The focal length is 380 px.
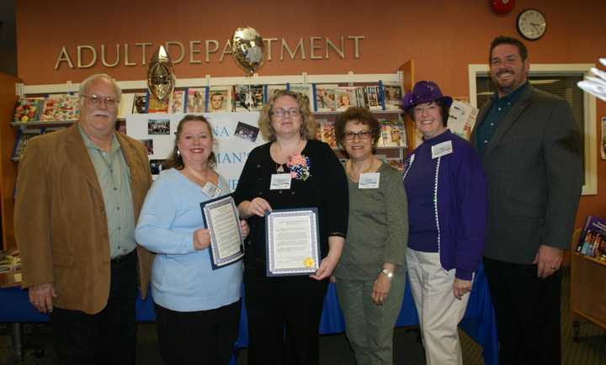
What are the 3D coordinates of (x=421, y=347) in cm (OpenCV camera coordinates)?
(104, 145, 337)

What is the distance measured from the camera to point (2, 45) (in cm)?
858

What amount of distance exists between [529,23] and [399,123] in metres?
2.67

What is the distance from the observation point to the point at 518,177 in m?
2.22

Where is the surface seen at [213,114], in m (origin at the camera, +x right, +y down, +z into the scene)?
(-0.88, -0.66, 3.76)

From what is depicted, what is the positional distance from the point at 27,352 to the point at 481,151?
4112 mm

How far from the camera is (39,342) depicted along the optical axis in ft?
11.6

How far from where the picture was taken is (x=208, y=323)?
1901mm

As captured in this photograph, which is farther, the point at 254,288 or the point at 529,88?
the point at 529,88

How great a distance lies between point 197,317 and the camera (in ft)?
6.16

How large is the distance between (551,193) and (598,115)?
499cm

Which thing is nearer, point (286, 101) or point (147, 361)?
point (286, 101)

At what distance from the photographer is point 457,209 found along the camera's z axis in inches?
83.7

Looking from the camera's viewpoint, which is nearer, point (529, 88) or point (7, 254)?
point (529, 88)

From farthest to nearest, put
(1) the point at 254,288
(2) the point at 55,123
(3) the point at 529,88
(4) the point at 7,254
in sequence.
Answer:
(2) the point at 55,123 > (4) the point at 7,254 > (3) the point at 529,88 > (1) the point at 254,288

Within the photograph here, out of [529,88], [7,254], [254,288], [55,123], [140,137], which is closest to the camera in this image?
[254,288]

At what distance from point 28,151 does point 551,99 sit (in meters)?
2.90

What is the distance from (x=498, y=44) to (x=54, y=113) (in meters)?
5.30

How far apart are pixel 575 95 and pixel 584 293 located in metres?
4.01

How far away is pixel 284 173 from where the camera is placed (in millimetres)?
1998

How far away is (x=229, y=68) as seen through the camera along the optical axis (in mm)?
5543

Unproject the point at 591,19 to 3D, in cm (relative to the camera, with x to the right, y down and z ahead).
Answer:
(439, -248, 585)

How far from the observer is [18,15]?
18.3ft
